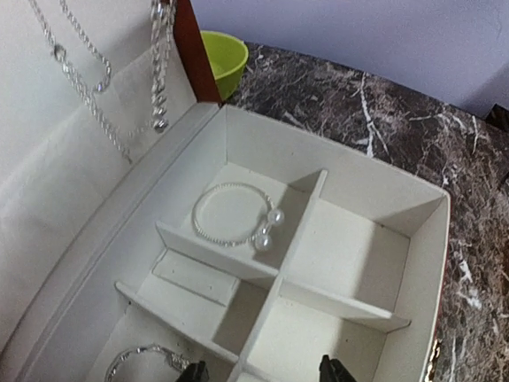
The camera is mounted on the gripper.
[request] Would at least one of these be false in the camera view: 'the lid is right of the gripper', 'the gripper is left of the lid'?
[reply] yes
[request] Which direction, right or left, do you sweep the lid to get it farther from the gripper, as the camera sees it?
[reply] left
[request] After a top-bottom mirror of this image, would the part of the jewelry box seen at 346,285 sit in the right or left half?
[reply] right
